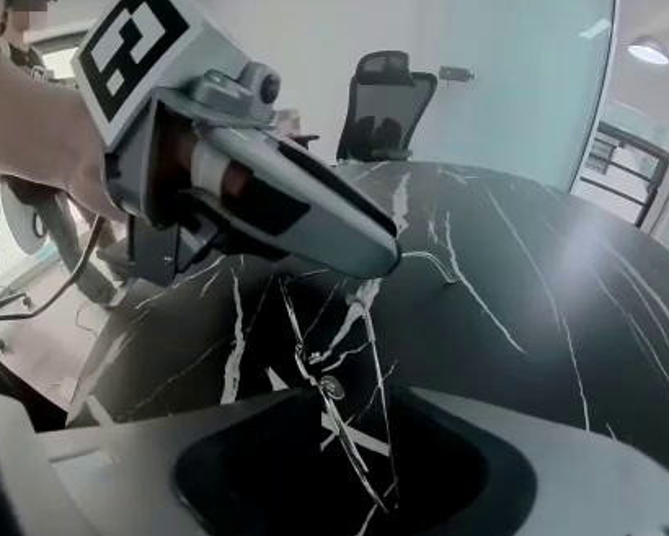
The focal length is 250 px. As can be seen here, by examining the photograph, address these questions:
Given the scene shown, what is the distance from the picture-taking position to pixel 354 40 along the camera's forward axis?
1.277 metres

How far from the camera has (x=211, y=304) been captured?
0.185 meters

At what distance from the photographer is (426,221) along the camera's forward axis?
0.274 m

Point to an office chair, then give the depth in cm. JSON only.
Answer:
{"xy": [385, 98], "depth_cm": 115.6}

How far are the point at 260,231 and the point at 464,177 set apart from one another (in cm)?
44.3

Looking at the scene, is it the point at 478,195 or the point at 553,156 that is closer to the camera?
the point at 478,195

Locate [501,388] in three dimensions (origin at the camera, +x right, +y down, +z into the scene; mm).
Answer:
(97, 71, 117)

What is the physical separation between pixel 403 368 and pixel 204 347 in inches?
5.09

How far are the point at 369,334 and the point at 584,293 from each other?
214 mm

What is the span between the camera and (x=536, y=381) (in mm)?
115

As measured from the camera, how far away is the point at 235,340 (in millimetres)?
158

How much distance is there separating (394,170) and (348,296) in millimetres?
338

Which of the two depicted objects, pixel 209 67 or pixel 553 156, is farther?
pixel 553 156

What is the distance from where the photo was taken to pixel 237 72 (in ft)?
0.365

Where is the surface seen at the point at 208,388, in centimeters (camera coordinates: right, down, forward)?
(-7.6, 7.0, 13.1)

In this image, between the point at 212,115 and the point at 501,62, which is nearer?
the point at 212,115

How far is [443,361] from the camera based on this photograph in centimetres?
13.6

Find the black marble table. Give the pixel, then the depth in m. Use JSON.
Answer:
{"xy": [573, 296], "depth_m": 0.164}

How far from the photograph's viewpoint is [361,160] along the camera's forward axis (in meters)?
1.359
